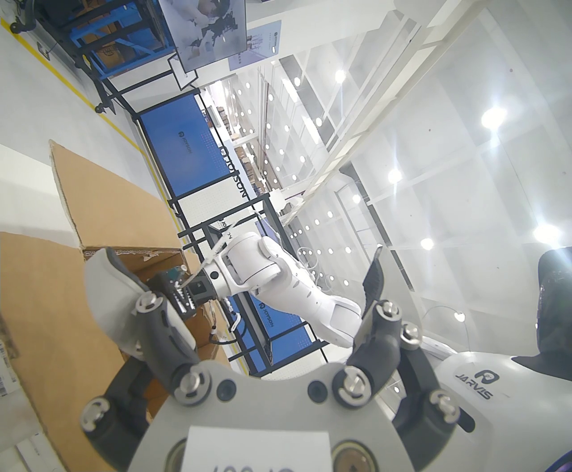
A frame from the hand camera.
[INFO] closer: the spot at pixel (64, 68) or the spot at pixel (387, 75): the spot at pixel (64, 68)
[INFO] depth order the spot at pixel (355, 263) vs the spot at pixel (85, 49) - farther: the spot at pixel (355, 263)
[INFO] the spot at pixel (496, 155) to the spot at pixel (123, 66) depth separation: 0.8 meters
